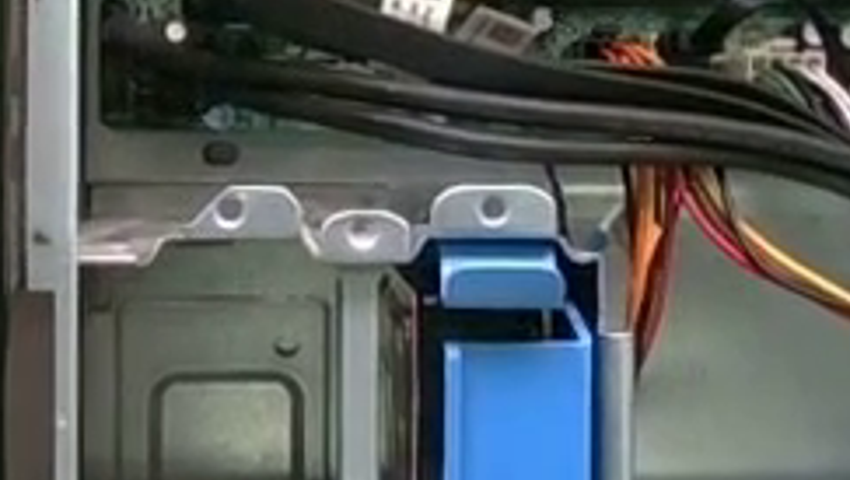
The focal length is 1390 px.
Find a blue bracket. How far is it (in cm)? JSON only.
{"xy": [519, 390], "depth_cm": 19.2}
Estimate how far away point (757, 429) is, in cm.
35.5
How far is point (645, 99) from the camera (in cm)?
27.2
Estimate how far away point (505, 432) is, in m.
0.191
